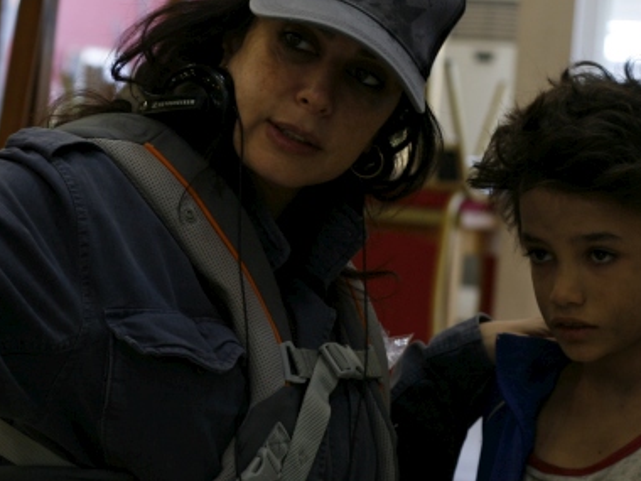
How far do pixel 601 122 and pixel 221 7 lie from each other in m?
0.33

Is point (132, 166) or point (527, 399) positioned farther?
point (527, 399)

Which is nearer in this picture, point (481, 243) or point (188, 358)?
point (188, 358)

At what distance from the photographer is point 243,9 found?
1.24 m

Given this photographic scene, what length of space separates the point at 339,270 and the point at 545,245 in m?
0.20

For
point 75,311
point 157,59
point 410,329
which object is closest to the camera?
point 75,311

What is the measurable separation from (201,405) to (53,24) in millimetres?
1682

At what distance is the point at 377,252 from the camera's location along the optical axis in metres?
5.29

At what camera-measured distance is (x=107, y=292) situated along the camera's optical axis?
40.3 inches

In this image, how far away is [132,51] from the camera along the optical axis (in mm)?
1257

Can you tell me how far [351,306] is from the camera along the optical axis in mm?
1284

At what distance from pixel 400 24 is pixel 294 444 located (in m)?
0.31

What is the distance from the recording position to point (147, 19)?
1.28 m

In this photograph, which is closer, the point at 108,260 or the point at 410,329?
the point at 108,260

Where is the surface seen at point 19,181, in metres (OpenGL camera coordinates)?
(-0.18, 0.04, -1.01)

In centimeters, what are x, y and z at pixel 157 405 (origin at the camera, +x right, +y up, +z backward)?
(-10, -10, -105)

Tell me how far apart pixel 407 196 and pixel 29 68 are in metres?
1.25

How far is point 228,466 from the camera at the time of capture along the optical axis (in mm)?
1104

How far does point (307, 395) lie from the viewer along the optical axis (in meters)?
1.12

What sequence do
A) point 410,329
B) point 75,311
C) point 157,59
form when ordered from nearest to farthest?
1. point 75,311
2. point 157,59
3. point 410,329

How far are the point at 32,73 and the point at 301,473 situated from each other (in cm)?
155

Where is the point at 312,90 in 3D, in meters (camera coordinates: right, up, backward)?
(-0.01, 0.10, -1.18)

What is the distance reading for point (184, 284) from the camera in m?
1.09
